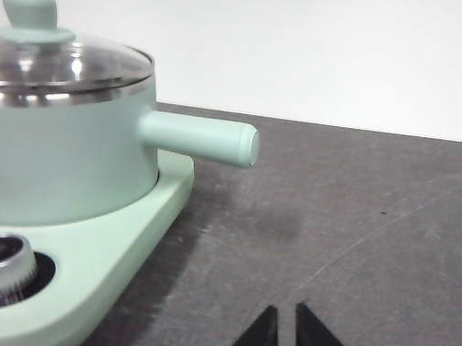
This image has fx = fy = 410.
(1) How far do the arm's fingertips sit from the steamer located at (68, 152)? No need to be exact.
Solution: 0.21 m
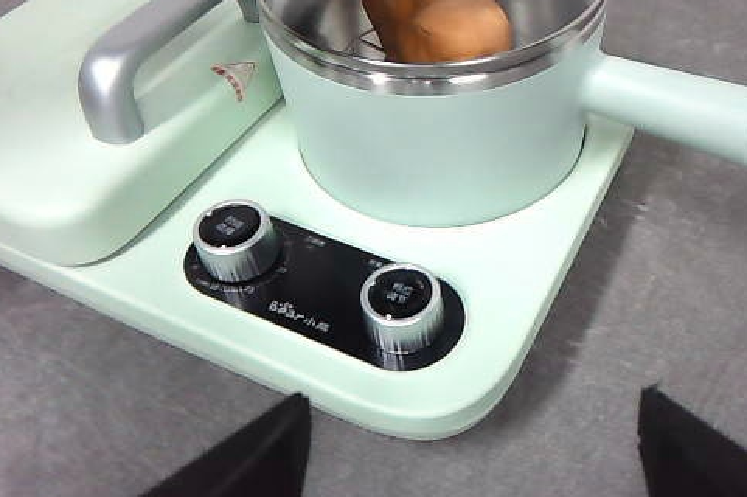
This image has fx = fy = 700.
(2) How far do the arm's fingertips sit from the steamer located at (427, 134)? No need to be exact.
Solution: 0.19 m
